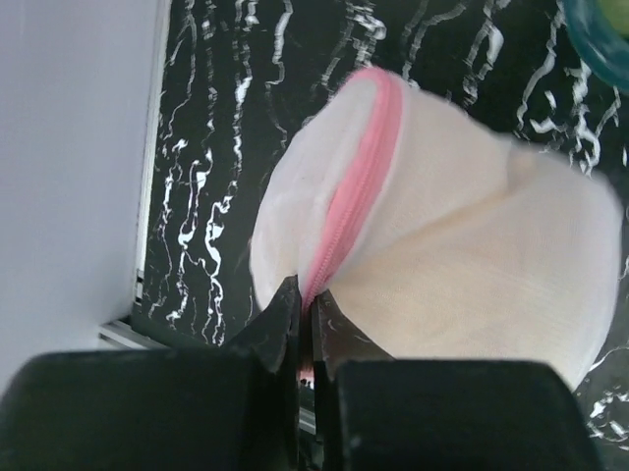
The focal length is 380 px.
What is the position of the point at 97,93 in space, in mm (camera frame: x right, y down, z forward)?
(-253, -169, 439)

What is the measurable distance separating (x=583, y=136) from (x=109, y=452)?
36.3 cm

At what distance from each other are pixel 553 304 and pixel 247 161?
314mm

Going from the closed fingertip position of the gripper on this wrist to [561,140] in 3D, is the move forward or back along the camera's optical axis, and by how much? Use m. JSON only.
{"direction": "forward", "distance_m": 0.153}

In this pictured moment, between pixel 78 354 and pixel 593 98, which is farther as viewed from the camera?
pixel 593 98

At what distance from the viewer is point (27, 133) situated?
385mm

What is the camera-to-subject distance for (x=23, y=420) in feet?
0.100

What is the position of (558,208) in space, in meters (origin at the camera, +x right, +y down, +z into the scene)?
(0.135, -0.017, 0.211)

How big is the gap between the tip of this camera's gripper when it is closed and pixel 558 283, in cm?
14.2

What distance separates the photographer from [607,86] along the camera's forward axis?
11.30 inches

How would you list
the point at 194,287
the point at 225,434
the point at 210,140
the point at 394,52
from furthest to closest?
the point at 194,287, the point at 210,140, the point at 394,52, the point at 225,434

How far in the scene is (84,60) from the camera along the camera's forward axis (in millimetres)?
415

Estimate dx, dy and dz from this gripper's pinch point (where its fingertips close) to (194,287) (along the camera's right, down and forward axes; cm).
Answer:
(-14.5, 4.0, 31.3)

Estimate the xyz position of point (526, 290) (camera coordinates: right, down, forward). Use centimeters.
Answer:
(11.1, 2.7, 20.0)

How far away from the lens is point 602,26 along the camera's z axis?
218mm

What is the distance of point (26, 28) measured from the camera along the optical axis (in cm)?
36.0

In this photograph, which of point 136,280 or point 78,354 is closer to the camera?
point 78,354

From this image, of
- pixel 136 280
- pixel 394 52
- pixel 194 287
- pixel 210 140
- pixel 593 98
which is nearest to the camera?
pixel 593 98

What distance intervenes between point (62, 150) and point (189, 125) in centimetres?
14.2

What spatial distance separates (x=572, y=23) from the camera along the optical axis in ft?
0.741

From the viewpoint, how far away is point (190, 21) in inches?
16.42

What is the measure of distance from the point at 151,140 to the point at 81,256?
0.173 metres

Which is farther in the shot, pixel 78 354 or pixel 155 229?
pixel 155 229

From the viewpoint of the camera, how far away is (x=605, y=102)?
0.288 metres

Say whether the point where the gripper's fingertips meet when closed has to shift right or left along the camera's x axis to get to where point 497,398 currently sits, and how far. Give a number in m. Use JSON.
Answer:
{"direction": "right", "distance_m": 0.018}

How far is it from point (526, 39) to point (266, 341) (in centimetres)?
33.5

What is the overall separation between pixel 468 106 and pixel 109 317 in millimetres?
525
